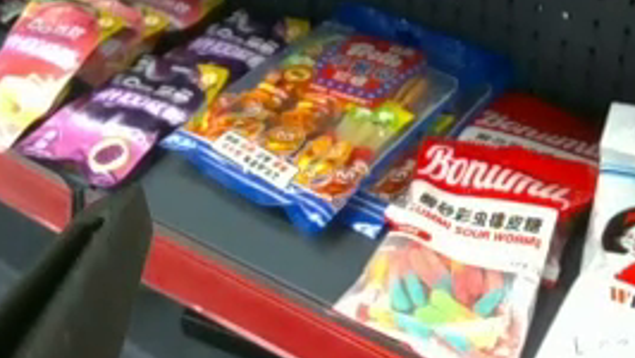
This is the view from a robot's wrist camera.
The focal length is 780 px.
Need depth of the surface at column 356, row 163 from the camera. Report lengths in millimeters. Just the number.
564
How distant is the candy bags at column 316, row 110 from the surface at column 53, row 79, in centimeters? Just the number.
24.4
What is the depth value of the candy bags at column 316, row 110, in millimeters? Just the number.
611
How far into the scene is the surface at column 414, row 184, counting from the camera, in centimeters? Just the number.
53.3
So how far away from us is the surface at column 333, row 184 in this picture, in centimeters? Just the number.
54.7
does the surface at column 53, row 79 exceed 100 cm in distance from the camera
No.
